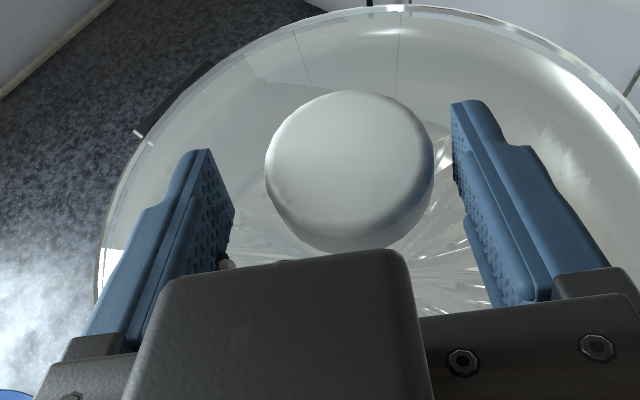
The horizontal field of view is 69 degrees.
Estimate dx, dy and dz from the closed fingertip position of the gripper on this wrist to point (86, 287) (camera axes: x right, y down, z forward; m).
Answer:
(-0.226, 0.096, 0.287)

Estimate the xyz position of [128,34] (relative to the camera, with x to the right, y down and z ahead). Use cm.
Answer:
(-24.4, -21.1, 59.7)

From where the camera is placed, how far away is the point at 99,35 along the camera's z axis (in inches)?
23.89

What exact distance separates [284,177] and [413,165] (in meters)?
0.040

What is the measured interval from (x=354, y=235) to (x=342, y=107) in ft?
0.149

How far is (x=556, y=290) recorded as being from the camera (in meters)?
0.083

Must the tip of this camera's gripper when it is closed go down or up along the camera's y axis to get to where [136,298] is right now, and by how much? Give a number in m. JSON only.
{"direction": "down", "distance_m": 0.035}

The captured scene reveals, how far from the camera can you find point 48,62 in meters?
0.602

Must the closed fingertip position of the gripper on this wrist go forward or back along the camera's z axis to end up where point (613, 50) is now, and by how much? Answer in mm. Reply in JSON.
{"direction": "forward", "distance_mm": 181}

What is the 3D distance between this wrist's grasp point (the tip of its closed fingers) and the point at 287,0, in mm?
472

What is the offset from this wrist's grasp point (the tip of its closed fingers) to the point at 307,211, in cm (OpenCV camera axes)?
(-0.8, 1.6, -1.5)

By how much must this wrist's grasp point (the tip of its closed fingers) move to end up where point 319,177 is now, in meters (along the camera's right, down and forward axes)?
(-0.005, 0.006, -0.011)

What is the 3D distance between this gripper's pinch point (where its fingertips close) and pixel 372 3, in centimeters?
33.8

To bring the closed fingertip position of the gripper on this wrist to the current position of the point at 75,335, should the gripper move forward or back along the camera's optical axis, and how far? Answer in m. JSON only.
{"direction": "forward", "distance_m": 0.267}

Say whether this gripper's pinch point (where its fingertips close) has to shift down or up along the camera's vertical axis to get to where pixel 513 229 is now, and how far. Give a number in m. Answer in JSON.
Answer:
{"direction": "down", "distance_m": 0.019}

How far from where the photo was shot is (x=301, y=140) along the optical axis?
154 mm

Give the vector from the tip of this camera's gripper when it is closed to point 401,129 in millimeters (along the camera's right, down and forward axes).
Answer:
(21, -9, -9)

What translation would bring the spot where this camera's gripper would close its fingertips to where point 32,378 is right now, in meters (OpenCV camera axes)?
(-0.259, 0.171, 0.256)

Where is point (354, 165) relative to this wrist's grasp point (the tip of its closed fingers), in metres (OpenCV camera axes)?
(0.006, 0.002, -0.011)

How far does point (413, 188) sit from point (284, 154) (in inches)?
1.70
